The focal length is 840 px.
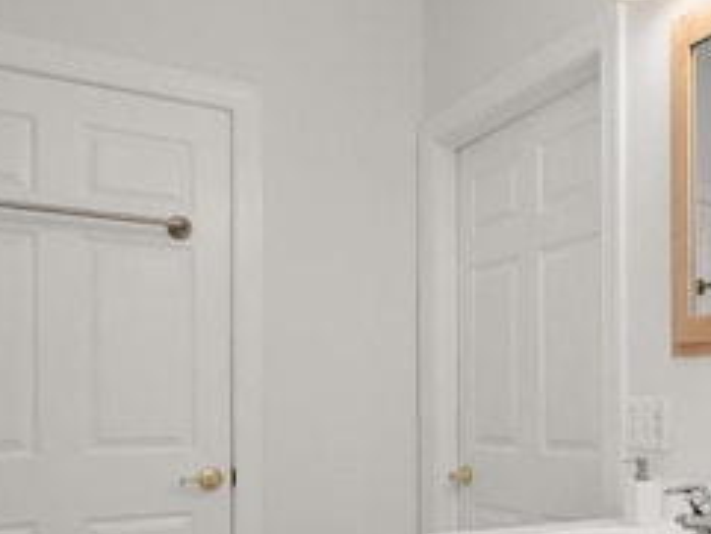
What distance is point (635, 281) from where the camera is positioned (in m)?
1.91

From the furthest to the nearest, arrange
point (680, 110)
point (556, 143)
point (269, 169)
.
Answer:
point (269, 169)
point (556, 143)
point (680, 110)

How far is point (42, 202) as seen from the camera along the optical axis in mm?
2549

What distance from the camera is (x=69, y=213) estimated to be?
255 cm

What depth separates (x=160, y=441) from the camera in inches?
101

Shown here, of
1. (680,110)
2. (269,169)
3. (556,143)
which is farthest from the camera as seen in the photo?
(269,169)

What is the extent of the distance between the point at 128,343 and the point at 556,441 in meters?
1.23

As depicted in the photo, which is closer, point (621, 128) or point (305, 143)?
point (621, 128)

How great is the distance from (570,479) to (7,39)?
188 cm

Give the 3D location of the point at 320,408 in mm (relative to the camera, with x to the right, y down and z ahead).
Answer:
(-98, 458, 2747)

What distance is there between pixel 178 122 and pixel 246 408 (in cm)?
86

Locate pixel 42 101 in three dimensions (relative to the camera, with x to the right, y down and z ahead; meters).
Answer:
(-0.80, -0.42, 2.60)

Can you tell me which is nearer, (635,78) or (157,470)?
(635,78)

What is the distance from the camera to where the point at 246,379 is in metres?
2.66

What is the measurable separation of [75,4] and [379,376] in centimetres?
135

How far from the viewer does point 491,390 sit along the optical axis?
2.57m

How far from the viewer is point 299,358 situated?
275cm

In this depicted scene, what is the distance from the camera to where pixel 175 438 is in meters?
2.58

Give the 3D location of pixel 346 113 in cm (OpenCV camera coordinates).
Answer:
(0, -49, 293)

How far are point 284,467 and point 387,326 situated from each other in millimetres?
571

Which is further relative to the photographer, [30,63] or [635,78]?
[30,63]

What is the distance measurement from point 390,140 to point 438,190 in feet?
0.79

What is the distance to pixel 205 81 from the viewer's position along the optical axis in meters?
2.76
